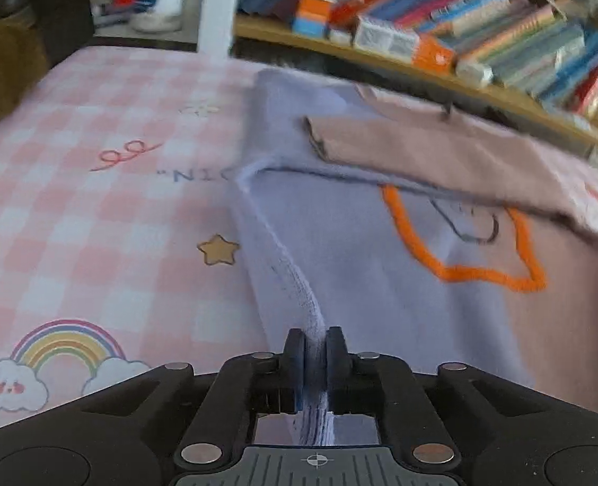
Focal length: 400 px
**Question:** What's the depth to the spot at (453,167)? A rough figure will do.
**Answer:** The z-distance from the camera to the spot at (453,167) is 35 centimeters.

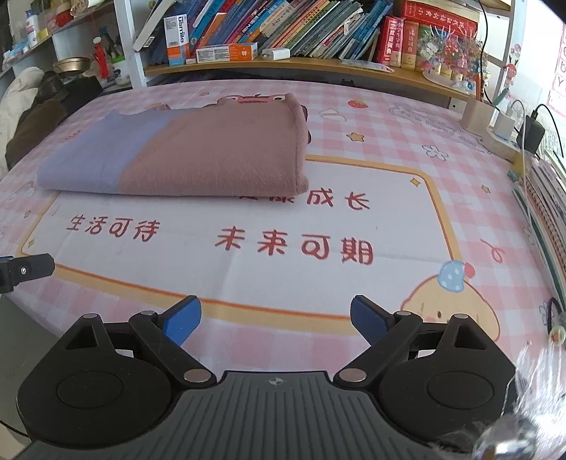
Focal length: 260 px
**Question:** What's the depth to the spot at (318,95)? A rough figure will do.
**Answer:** The z-distance from the camera to the spot at (318,95) is 45 centimeters.

